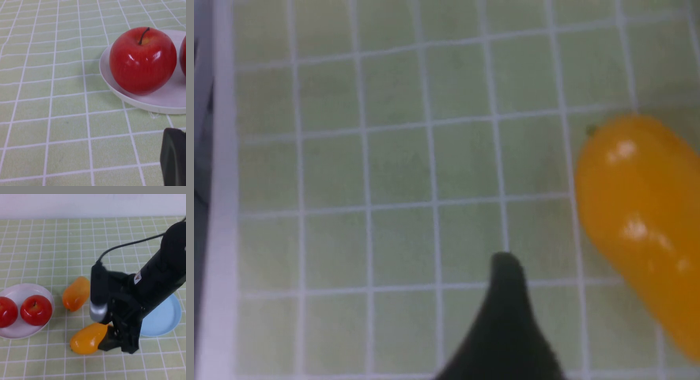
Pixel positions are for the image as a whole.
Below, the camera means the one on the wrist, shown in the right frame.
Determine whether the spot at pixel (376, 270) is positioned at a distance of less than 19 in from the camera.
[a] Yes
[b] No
a
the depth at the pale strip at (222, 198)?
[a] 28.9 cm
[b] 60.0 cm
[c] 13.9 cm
a
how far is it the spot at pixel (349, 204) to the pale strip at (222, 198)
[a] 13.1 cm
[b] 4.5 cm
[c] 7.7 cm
c
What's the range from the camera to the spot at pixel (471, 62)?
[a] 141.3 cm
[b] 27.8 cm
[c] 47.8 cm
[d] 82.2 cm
b
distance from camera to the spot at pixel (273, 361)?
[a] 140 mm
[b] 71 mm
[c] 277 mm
c
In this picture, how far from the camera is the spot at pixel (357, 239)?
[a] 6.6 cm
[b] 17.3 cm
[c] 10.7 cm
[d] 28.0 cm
d
